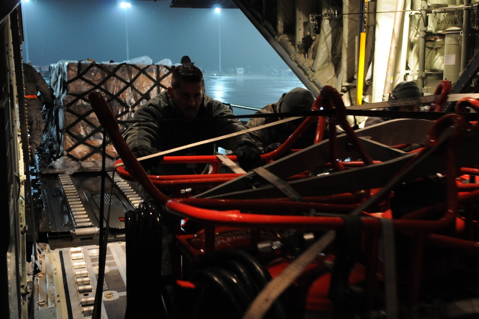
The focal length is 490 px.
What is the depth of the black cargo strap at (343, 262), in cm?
131.1
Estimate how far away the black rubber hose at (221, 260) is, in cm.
148.1
